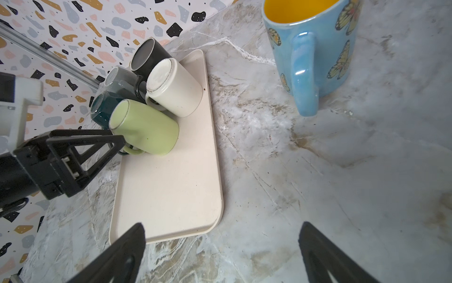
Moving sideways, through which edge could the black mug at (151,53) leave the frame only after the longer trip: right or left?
Right
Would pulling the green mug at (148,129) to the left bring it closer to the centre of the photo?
No
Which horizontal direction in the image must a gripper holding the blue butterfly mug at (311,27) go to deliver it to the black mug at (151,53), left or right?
Left
